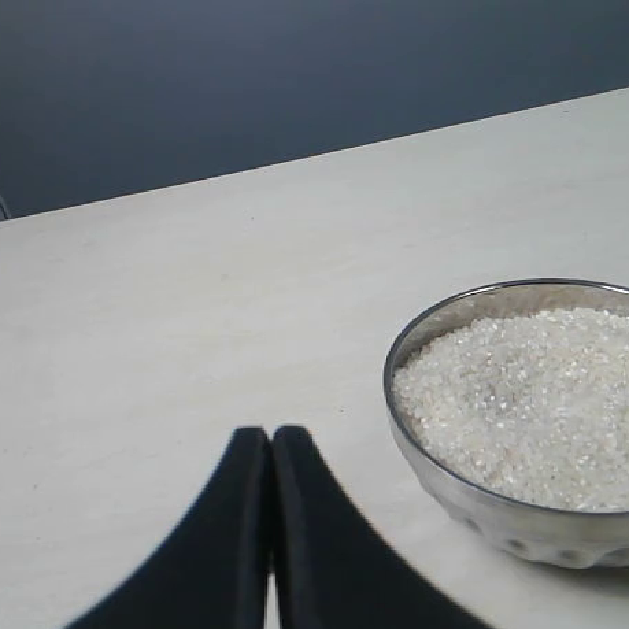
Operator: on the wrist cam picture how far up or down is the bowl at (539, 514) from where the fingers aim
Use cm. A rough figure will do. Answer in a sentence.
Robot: Jog 7 centimetres down.
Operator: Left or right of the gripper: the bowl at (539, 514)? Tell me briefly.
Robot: The bowl at (539, 514)? right.
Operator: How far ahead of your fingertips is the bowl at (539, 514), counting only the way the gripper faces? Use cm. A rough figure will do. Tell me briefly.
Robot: 8 centimetres more.
